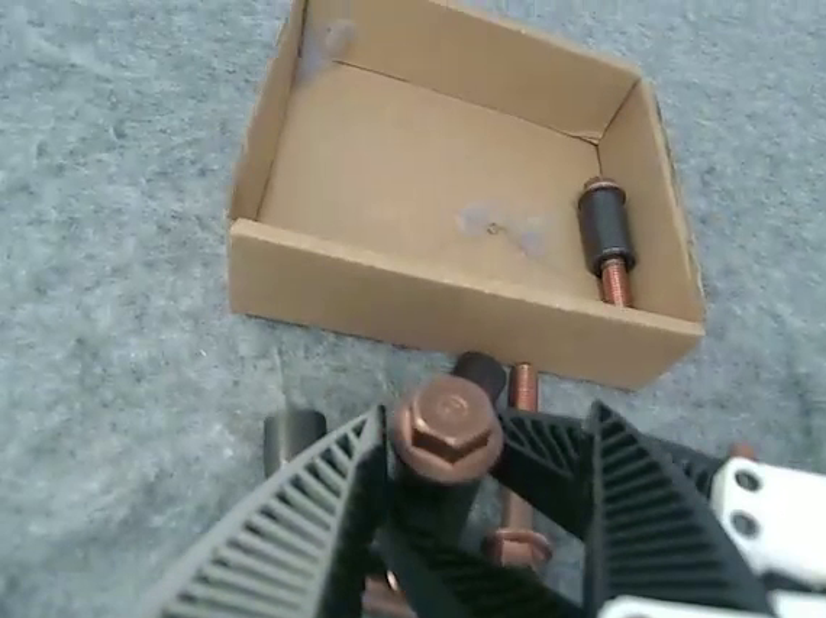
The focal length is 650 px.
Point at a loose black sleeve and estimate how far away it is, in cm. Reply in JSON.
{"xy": [291, 433], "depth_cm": 18.1}
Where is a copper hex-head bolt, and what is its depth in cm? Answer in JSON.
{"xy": [445, 421], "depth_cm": 11.9}
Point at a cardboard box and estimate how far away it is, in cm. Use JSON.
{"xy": [434, 306], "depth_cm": 20.0}
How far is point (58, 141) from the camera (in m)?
0.218
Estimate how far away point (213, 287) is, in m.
0.204
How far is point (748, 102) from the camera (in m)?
0.394
